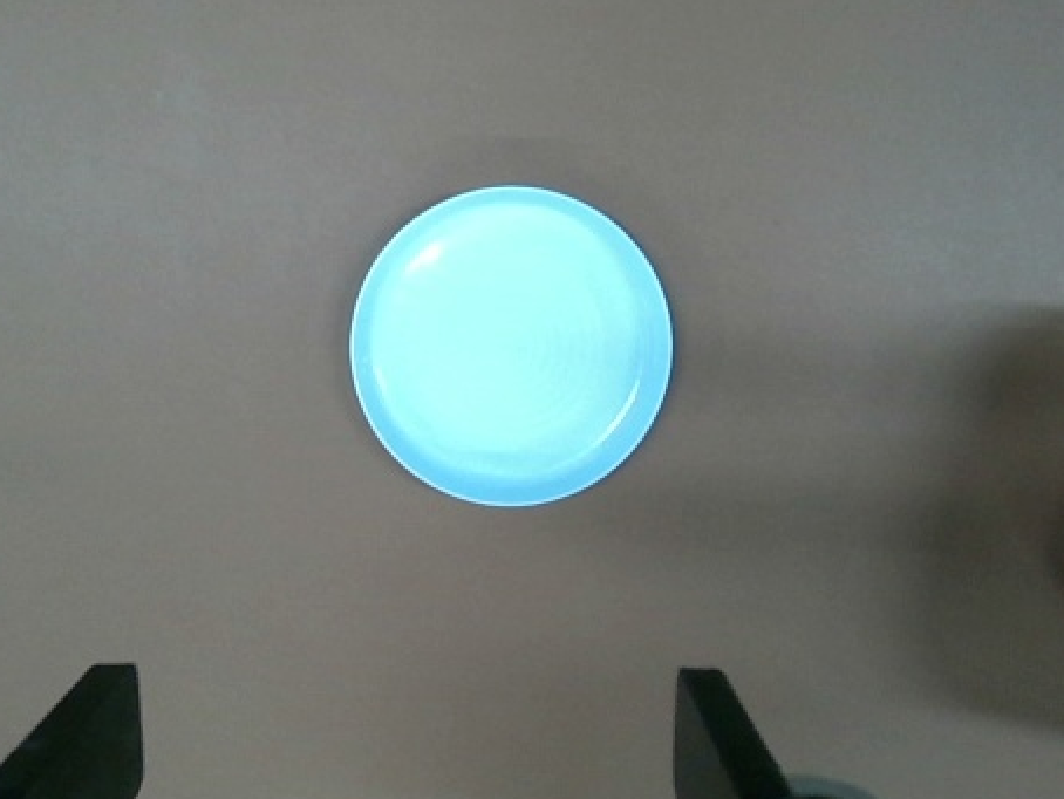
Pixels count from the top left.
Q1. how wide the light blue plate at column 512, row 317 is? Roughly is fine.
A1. Approximately 186mm.

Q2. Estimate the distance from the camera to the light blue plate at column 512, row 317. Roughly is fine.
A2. Approximately 536mm.

